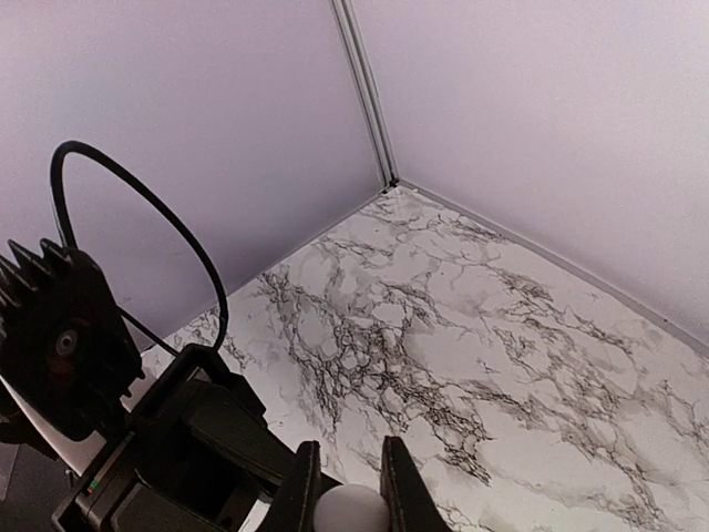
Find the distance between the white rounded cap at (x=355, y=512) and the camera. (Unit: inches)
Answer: 2.5 inches.
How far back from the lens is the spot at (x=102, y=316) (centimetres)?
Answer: 8.5 centimetres.
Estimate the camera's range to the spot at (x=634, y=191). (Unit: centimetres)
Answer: 38.4 centimetres.
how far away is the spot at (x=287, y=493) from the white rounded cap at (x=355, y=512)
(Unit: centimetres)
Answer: 1.5 centimetres.
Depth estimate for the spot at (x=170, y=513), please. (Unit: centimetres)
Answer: 9.1 centimetres.
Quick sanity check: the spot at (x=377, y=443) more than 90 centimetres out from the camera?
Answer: No.
